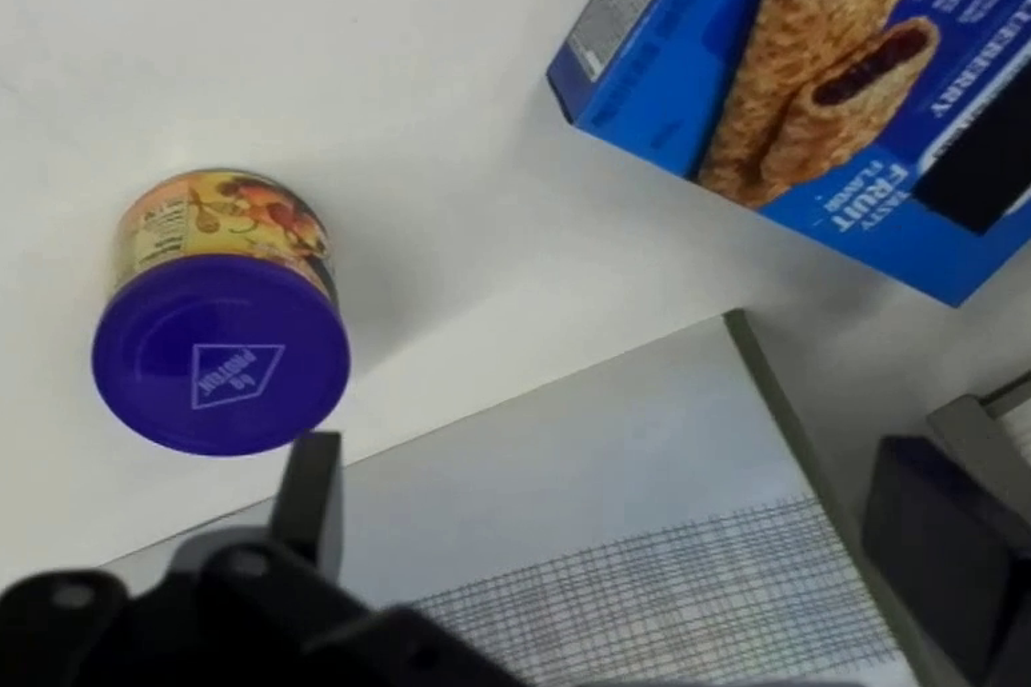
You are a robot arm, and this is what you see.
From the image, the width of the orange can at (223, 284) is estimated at 7.9 centimetres.
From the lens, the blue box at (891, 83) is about 31.5 centimetres away.
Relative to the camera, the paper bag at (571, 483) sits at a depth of 40.1 centimetres.
